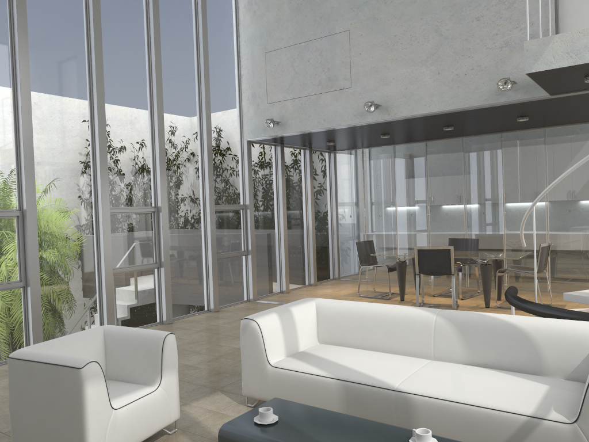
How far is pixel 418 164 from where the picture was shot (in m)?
9.58

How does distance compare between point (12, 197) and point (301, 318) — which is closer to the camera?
point (301, 318)

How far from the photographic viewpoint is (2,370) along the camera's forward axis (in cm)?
517

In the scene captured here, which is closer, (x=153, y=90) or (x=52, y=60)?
(x=52, y=60)

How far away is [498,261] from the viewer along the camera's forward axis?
7753 millimetres

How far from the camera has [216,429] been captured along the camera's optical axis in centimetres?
358

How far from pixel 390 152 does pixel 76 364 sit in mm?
8004

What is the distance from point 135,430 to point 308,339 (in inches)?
61.7

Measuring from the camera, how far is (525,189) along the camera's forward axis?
8.52m

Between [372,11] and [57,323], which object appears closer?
[57,323]

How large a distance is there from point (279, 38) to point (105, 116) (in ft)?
10.1

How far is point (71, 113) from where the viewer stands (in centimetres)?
606

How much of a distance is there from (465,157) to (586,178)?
6.40 feet

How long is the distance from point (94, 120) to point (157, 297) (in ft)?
8.17

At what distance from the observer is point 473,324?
11.9 ft

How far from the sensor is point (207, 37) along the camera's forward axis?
791 cm

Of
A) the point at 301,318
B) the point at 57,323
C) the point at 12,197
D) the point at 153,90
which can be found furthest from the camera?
the point at 153,90

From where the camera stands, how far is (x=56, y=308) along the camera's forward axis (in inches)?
231

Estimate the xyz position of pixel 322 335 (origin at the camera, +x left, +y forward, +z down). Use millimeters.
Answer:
(-241, 4319, 972)

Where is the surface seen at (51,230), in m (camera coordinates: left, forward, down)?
(2.79, 5.85, 0.11)

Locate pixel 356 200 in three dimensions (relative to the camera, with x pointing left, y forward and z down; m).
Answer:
(-1.26, 10.39, -0.42)

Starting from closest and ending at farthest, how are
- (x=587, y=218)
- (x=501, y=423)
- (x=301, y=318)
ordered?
(x=501, y=423) → (x=301, y=318) → (x=587, y=218)

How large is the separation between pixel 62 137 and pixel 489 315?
16.4 feet
